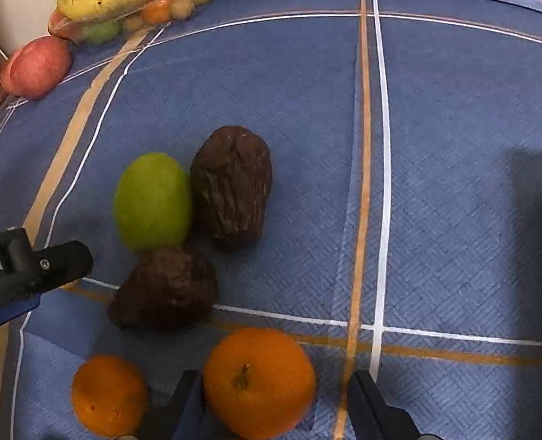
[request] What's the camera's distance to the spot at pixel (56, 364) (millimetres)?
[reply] 152
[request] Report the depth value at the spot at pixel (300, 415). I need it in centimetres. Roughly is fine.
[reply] 10
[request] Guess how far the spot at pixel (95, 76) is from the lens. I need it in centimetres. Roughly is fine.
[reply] 29
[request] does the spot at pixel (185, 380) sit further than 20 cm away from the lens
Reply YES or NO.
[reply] NO
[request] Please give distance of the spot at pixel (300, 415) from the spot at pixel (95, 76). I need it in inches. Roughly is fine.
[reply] 13
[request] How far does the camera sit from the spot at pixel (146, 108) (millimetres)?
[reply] 229
